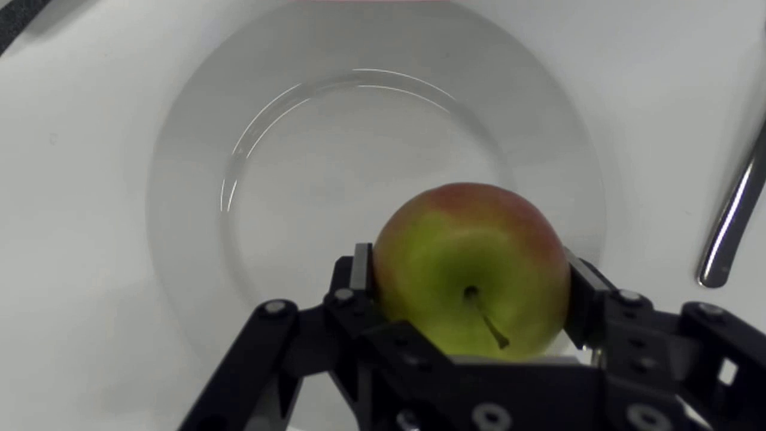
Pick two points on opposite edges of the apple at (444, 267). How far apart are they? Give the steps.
Real size ≈ 6.6 cm
Edges: (374, 260), (570, 280)
Size in the image = √((570 - 374)² + (280 - 260)²) = 197 px
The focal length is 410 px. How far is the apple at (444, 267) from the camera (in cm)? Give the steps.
Distance from the camera = focal length × real size / size in the image = 410 × 6.6 / 197 = 13.7 cm
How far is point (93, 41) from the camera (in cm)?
26.4
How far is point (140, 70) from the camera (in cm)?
26.2
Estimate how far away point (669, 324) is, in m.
0.114
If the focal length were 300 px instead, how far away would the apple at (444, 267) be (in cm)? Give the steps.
Distance from the camera = focal length × real size / size in the image = 300 × 6.6 / 197 = 10.1 cm
